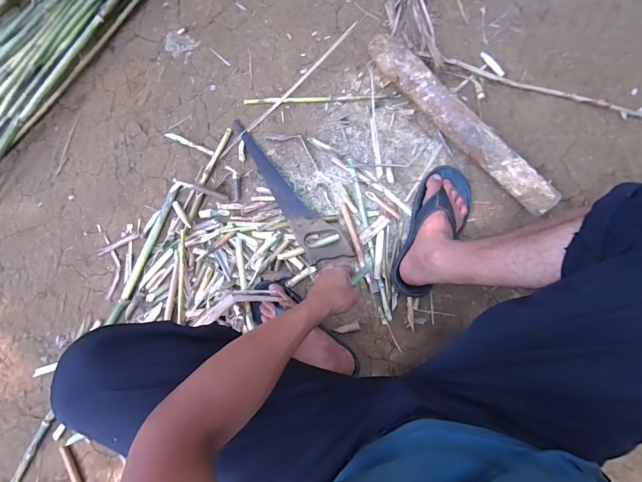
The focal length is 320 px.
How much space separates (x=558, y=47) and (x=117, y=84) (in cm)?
107.0

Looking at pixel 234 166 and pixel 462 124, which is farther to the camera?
pixel 234 166

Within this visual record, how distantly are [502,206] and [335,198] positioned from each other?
352 millimetres

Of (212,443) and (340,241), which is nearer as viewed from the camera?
(212,443)

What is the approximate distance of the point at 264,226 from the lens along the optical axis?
73.9 cm

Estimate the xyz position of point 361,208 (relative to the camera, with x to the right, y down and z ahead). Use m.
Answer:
(0.090, -0.073, 0.715)

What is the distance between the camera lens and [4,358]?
0.843m

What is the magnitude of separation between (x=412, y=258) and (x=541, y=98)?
46.3cm

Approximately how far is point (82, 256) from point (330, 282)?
71.1 cm

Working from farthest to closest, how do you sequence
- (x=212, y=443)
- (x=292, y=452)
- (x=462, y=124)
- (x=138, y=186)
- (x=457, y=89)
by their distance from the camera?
(x=138, y=186) → (x=457, y=89) → (x=462, y=124) → (x=292, y=452) → (x=212, y=443)

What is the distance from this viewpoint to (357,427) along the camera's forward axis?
1.381 ft

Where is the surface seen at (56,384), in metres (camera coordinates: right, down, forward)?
(-0.290, 0.157, 0.351)

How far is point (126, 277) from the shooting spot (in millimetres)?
801

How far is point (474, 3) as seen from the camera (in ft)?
2.397

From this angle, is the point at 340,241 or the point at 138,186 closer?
the point at 340,241

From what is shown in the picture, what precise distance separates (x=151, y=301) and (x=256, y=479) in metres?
0.541

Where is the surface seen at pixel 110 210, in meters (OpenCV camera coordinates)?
(-0.544, -0.079, 0.816)

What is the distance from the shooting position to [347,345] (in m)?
0.705

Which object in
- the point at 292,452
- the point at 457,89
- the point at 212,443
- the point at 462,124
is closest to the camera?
the point at 212,443

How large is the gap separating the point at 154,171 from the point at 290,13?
519 mm

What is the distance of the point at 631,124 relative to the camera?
0.679 m

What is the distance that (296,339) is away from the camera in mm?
418

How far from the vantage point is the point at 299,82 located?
29.74 inches
